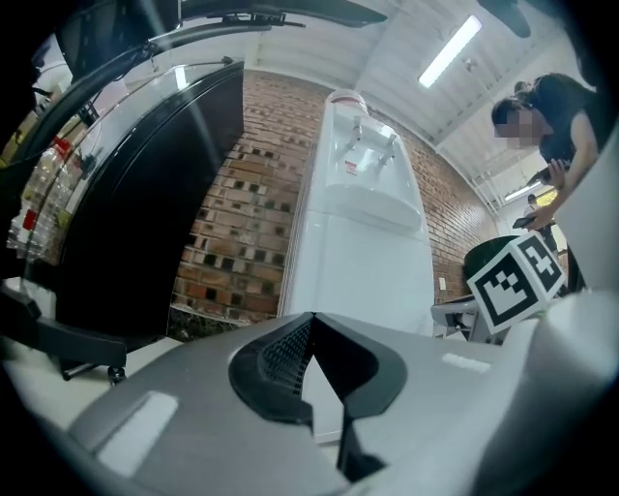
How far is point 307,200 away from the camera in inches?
8.90

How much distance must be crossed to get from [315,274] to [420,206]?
0.32m

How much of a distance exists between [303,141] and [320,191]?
759mm

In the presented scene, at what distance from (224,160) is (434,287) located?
56.06 inches

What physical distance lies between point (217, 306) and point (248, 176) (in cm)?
56.5

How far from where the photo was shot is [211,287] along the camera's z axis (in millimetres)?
460

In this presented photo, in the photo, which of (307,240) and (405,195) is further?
(405,195)

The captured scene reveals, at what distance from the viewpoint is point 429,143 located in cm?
152.9

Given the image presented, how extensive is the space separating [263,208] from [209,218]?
228 millimetres

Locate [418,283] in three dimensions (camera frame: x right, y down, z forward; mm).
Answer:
(204, 70, 238)

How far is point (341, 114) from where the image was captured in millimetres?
322

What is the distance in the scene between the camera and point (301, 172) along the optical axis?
0.70m

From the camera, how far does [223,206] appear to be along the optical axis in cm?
54.6

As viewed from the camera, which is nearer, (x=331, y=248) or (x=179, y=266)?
(x=331, y=248)

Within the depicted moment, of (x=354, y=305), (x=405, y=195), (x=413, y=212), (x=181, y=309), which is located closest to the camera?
(x=354, y=305)

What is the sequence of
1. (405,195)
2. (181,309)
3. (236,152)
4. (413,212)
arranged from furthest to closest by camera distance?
(236,152), (181,309), (405,195), (413,212)

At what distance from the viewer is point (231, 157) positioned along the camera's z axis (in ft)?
2.00

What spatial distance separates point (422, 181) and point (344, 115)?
46.74 inches

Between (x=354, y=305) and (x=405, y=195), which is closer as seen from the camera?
(x=354, y=305)

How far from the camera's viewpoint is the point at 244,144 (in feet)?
2.12

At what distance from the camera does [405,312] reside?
217 mm

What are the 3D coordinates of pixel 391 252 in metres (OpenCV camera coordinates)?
(0.140, 0.010, 0.237)

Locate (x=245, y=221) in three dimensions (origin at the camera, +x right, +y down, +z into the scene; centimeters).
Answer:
(-26.8, -10.3, 56.0)
